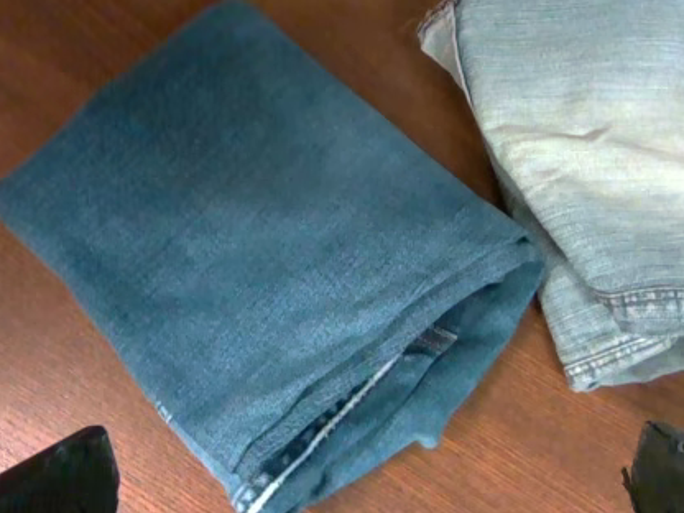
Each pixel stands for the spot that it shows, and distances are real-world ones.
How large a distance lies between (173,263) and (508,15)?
224 millimetres

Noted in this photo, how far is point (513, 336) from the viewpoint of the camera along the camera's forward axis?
0.290m

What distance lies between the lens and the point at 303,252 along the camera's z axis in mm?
250

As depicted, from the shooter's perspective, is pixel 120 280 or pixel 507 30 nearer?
pixel 120 280

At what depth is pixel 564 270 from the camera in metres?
0.273

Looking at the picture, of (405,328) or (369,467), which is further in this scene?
(369,467)

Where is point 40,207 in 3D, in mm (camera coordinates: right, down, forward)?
(-146, -23, 269)

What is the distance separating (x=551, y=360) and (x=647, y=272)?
0.241 ft

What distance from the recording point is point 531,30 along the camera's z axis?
29.1cm

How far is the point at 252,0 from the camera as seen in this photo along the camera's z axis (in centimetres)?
37.9

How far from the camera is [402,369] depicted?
0.842 feet

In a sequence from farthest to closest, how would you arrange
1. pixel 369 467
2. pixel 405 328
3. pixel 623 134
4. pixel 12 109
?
pixel 12 109
pixel 623 134
pixel 369 467
pixel 405 328

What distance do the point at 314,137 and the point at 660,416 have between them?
23.4 cm

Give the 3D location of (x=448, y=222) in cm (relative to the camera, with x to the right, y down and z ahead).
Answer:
(4.9, -1.5, 24.3)

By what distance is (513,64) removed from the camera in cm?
28.8

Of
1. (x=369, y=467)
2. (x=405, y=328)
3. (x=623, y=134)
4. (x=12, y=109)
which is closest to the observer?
(x=405, y=328)

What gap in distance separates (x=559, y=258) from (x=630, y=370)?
70mm

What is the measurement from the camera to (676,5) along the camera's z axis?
0.300 m

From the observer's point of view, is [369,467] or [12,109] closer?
[369,467]

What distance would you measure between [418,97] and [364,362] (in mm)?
193

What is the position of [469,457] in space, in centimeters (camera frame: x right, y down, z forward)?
(6.6, 10.5, 27.1)

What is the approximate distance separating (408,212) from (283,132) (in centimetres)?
7.7

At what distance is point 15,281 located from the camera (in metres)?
0.317
